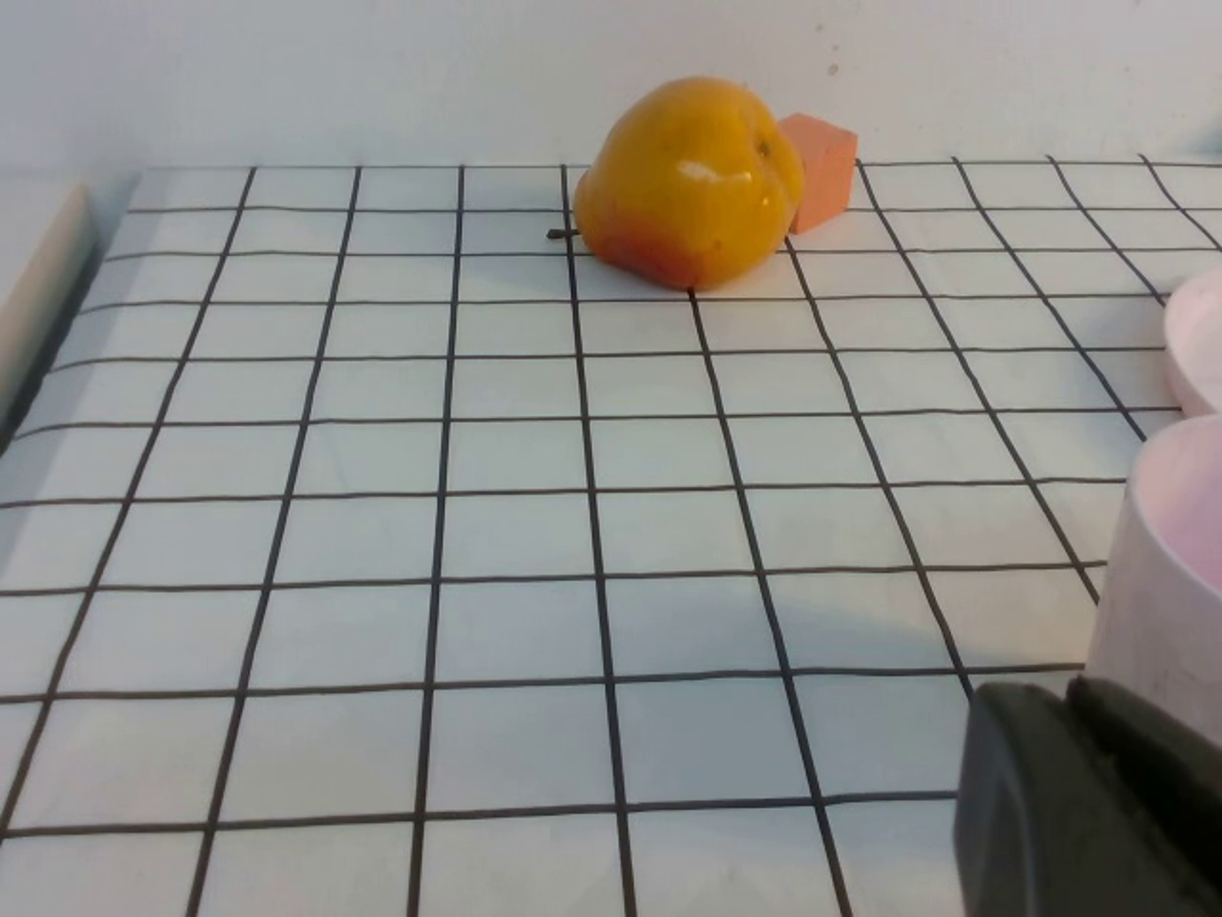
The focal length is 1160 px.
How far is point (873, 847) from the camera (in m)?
0.284
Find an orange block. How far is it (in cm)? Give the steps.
Pixel: (825, 144)
Endpoints: (816, 119), (827, 218)
Size in the image = sqrt((827 - 816)**2 + (218 - 119)**2) = 100 px
Real size ~ 4.4 cm
Depth = focal length * real size / size in the image = 1160 * 4.4 / 100 = 51.0 cm
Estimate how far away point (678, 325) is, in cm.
46.5
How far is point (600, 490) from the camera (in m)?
0.384
